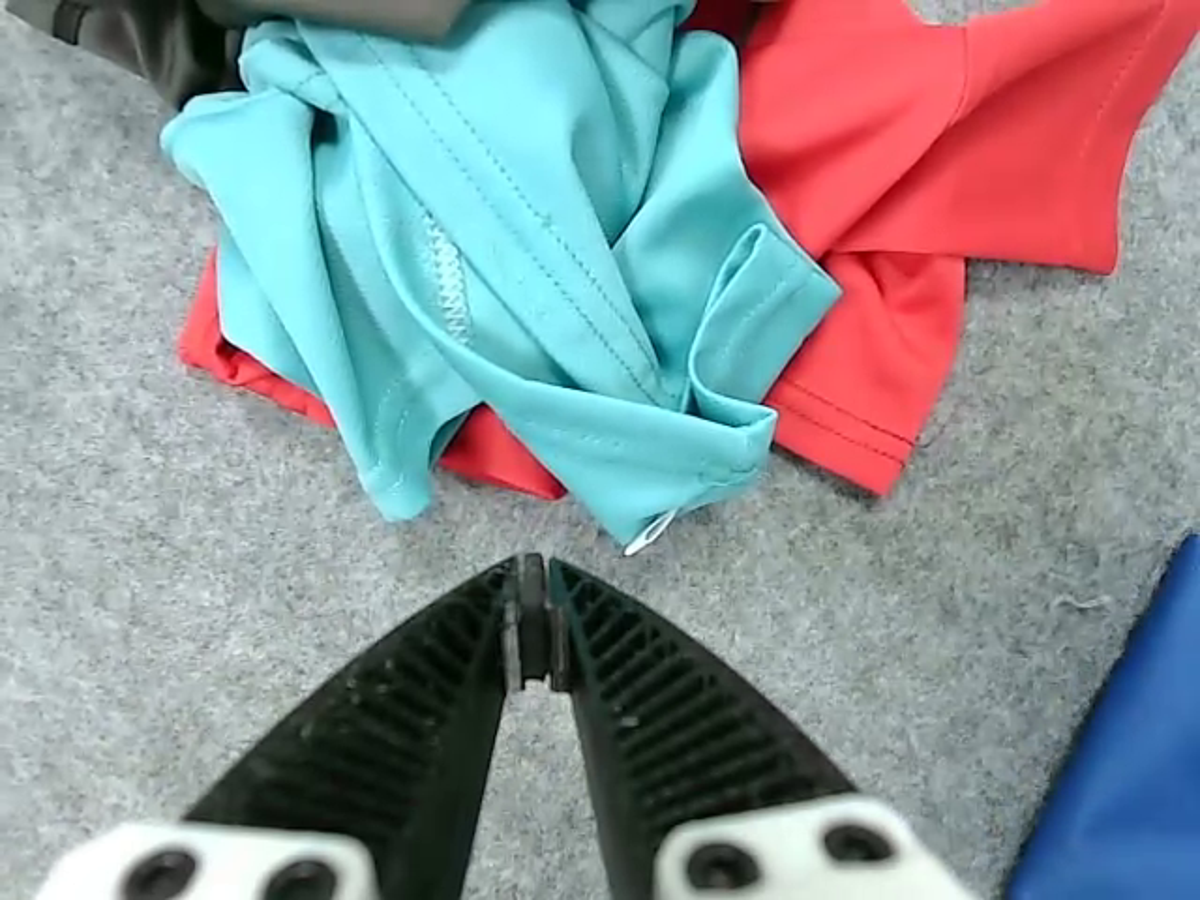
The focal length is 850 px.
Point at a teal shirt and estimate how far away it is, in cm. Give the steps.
Position in the image: (510, 216)
Opposite edges: (414, 46), (630, 539)
Span in the image = √((630 − 414)² + (539 − 46)²) = 538 px
Real span ≈ 12.2 cm
Depth = focal length × real span ÷ span in the image = 850 × 12.2 ÷ 538 = 19.3 cm
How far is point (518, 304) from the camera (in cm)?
18.8
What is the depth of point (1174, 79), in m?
0.245
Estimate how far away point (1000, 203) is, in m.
0.232
